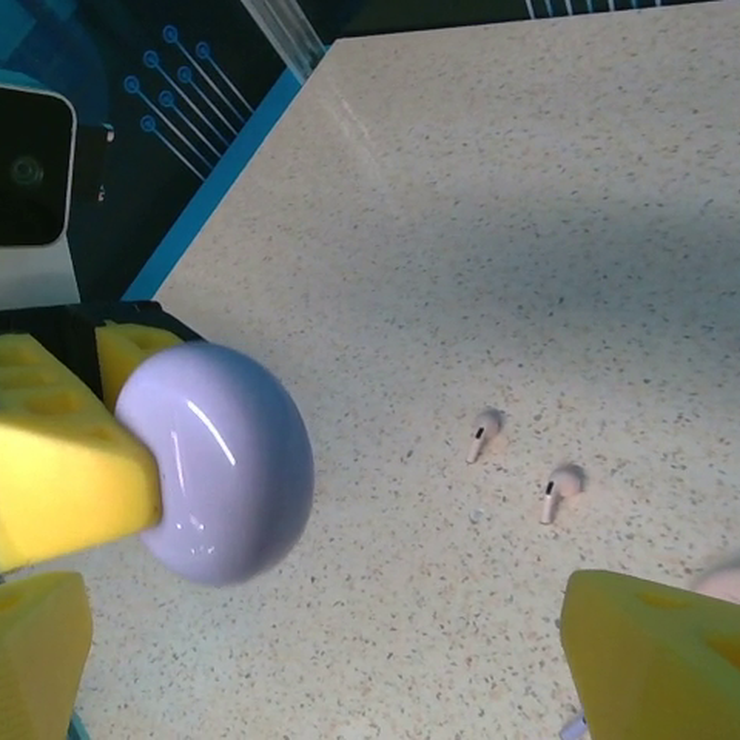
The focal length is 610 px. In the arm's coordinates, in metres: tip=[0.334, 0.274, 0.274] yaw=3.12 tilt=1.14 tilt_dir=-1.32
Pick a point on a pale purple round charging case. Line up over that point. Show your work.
Pale purple round charging case: at (222, 427)
Spot straight below the gripper: (616, 725)
Error right in the image: about -0.015 m
Error up in the image: about 0.030 m
Image right, in the arm's axes = (cos(yaw), sin(yaw)) = (cos(3.12), sin(3.12)) = (-1.000, 0.022)
Image up, in the arm's axes = (-sin(yaw), cos(yaw)) = (-0.022, -1.000)
Move = error right * image right + error up * image up = -0.015 * (-1.000, 0.022) + 0.030 * (-0.022, -1.000) = (0.014, -0.030) m
Goal = tip + move = (0.334, 0.274) + (0.014, -0.030) = (0.348, 0.244) m
Distance to move = sqrt(0.014^2 + (-0.030)^2) = 0.033 m
Lined up before moving (within 0.02 m)? 0.033 >= 0.02, so no
